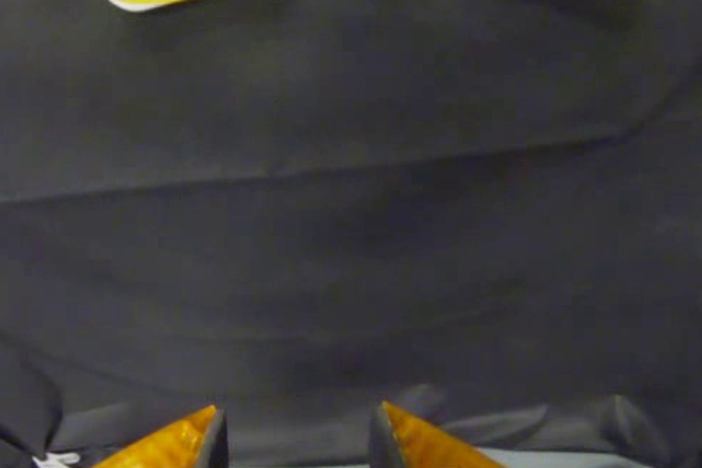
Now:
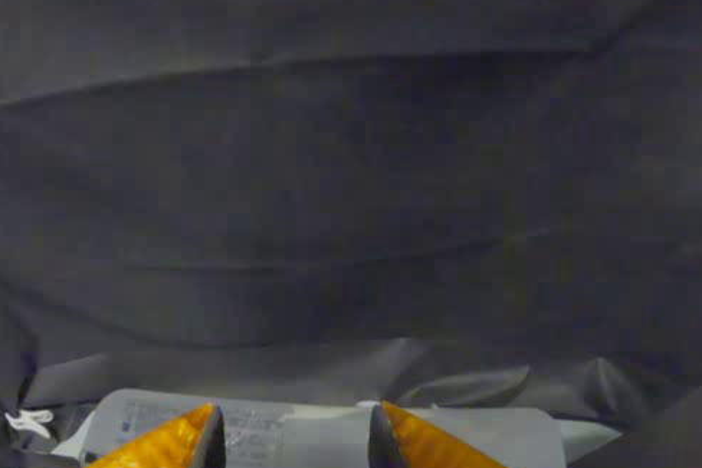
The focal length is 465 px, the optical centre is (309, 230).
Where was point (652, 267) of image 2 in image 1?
[658, 311]
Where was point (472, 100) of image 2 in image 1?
[489, 184]
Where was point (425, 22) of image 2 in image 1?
[448, 122]
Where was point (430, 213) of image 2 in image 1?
[453, 279]
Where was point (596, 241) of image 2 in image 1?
[603, 293]
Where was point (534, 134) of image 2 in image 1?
[545, 209]
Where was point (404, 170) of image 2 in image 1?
[430, 245]
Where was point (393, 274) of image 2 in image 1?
[419, 330]
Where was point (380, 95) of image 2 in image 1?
[409, 185]
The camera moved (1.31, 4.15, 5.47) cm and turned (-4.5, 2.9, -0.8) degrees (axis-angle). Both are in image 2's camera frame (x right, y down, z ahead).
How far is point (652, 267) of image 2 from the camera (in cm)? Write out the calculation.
Same point in image 1: (658, 311)
Lens distortion: too large to triangulate
Depth by eye ≈ 49.7 cm
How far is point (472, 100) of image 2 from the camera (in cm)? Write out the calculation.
Same point in image 1: (489, 184)
Lens distortion: too large to triangulate
Depth by eye ≈ 32.7 cm
